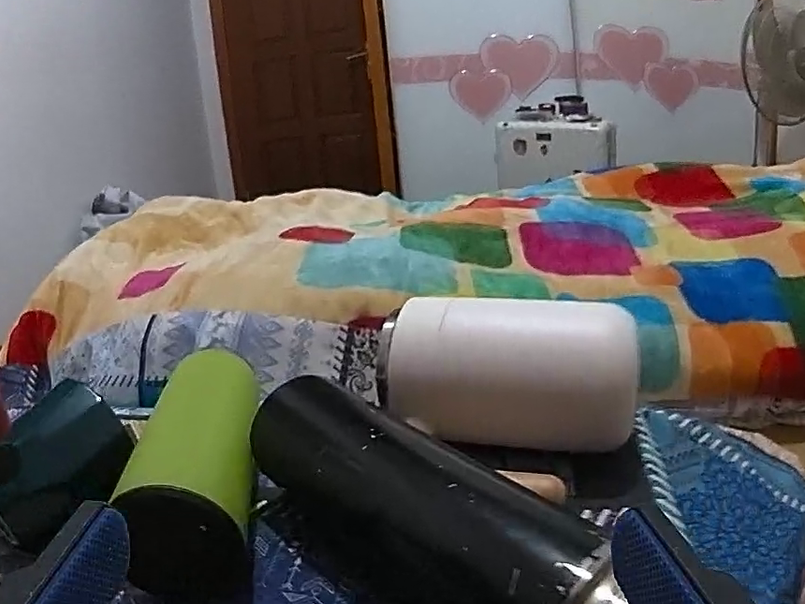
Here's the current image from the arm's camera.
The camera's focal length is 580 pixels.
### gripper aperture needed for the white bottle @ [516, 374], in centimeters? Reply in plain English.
Side to side, the width of the white bottle @ [516, 374] is about 7.7 centimeters.

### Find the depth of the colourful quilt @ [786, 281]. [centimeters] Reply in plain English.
Along the camera's viewing axis, the colourful quilt @ [786, 281] is 59.5 centimeters out.

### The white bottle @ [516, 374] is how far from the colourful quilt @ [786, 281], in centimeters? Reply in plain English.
From the colourful quilt @ [786, 281] to the white bottle @ [516, 374] it is 56.9 centimeters.

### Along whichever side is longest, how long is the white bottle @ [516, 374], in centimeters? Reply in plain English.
At full length, the white bottle @ [516, 374] measures close to 13.3 centimeters.

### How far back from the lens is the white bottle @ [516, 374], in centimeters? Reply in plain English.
Relative to the camera, the white bottle @ [516, 374] sits at a depth of 27.9 centimeters.

